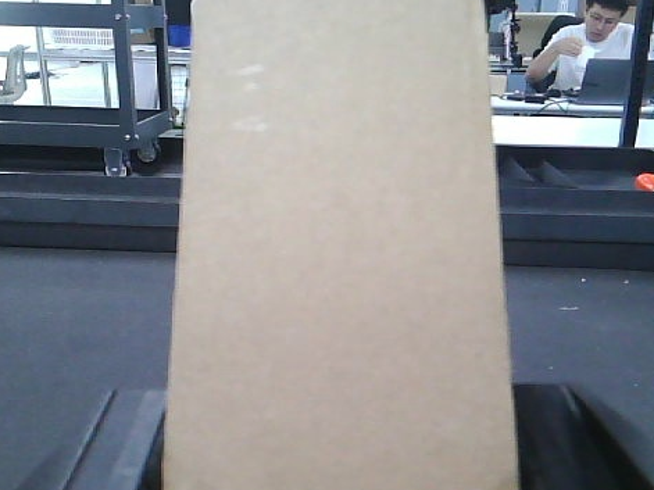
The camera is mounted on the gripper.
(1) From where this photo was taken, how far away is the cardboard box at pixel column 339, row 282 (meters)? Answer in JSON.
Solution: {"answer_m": 0.094}
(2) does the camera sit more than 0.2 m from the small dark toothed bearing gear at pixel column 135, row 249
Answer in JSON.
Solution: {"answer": null}
